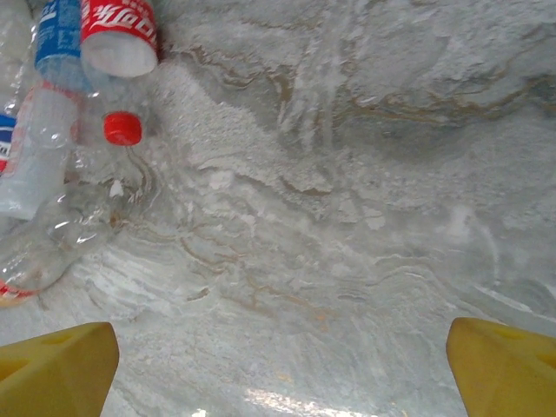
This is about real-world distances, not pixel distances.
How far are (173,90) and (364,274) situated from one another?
0.773ft

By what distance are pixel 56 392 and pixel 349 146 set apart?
0.191 meters

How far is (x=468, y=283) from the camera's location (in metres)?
0.176

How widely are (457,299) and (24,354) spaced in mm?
182

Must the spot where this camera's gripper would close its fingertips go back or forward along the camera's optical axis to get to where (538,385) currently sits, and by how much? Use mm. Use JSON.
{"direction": "back", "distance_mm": 31}

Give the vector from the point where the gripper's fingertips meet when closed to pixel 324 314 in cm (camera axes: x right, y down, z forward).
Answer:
(2.7, 3.1, 11.9)

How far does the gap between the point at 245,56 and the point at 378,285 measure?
0.664ft

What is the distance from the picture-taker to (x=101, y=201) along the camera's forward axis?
345 millimetres

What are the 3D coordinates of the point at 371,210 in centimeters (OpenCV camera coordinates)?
(5.6, 0.1, 20.6)

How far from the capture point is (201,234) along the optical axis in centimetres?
27.1

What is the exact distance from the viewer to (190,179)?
28.5cm

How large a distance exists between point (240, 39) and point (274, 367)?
252 millimetres

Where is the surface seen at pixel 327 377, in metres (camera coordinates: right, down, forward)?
(0.030, 0.103, 0.206)

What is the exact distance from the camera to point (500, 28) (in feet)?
0.600

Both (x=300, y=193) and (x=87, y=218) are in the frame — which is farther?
(x=87, y=218)

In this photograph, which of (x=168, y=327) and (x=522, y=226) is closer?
(x=522, y=226)

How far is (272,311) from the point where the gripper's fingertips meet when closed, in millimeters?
142

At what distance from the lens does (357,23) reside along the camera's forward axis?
0.743ft

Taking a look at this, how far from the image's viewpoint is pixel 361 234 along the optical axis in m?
0.207

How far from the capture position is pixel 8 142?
1.229 feet

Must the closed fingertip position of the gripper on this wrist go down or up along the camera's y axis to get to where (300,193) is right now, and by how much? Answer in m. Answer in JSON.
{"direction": "up", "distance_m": 0.046}

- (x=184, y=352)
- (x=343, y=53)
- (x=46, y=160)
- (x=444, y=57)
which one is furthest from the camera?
(x=46, y=160)

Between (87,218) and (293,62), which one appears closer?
(293,62)

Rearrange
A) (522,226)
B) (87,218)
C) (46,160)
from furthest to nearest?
1. (87,218)
2. (46,160)
3. (522,226)

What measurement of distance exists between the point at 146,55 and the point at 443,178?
0.278 meters

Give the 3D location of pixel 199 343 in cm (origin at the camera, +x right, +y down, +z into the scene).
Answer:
(-6.1, 10.3, 25.9)

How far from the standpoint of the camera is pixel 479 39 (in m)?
0.188
